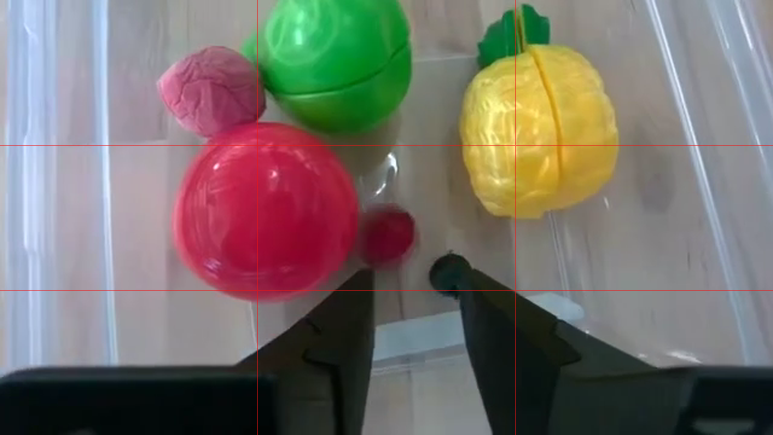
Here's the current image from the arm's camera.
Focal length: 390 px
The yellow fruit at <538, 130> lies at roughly 4.5 inches from the camera.
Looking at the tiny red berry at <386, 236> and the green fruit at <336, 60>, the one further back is the tiny red berry.
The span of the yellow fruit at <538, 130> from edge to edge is 2.1 inches.
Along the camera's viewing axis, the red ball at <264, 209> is 4.1 inches out.
